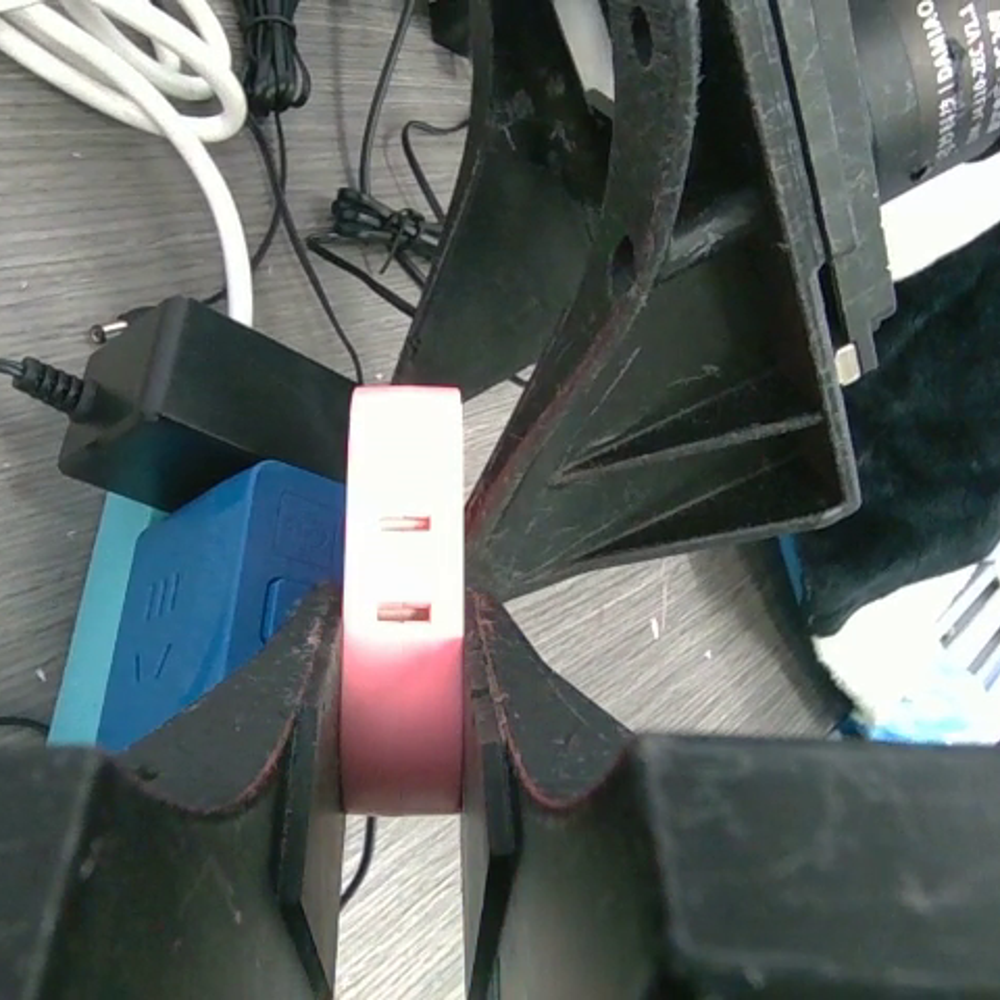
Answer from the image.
Q: Sweeping your eyes across this photo in one direction, from which side, left or right, should you start so that the black adapter is seen before the pink socket block at (405, 436)?
A: Left.
Q: To get the pink socket block at (405, 436) sliding away from the black adapter, which side of it do I hit, right or left, camera view?
A: Left.
